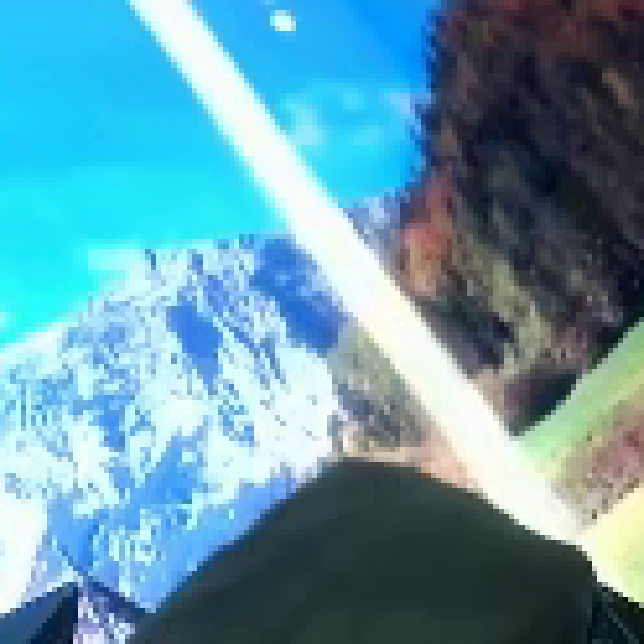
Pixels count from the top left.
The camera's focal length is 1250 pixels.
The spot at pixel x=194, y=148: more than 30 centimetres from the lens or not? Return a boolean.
True
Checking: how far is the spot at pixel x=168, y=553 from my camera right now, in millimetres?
Approx. 520 millimetres.
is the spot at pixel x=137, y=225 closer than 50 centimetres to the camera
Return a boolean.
False
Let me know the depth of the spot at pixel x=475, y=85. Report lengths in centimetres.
Approx. 81.6 centimetres.
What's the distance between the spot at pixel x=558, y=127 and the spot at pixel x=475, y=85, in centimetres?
Approx. 5.9 centimetres.
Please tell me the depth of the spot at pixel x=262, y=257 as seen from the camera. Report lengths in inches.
Approx. 26.1 inches.
